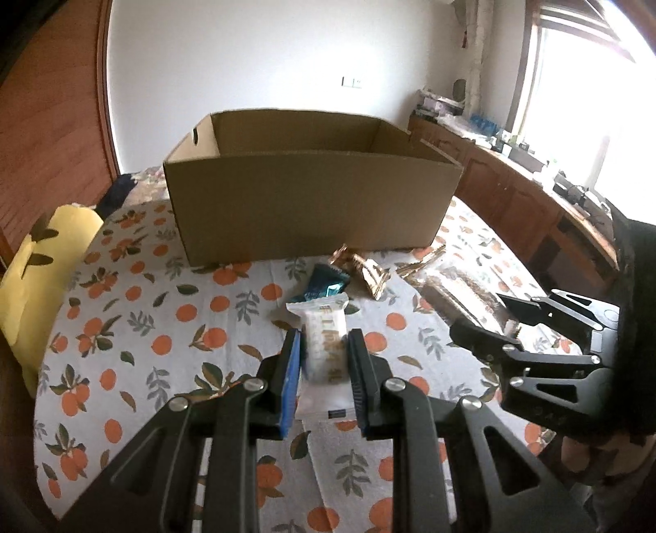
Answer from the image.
The distance between the camera and the white snack bar at (324, 328) comes out to 11.7 cm.
Depth-wise, of the cardboard box at (303, 205) and point (465, 169), the nearer is the cardboard box at (303, 205).
Relative to the camera, point (390, 273) sits at a depth of 27.7 cm.
For point (283, 399) versus point (500, 194), the deeper object is point (500, 194).
The vector from point (500, 194) to the cardboard box at (303, 205) has a length of 148.6 cm.
Comparing point (462, 251) with point (405, 181), the object at greater depth is point (462, 251).
Point (355, 449) lies at roughly 14.5 cm from the camera.
The vector from point (465, 169) to the white snack bar at (324, 328) has a length of 176.5 cm.
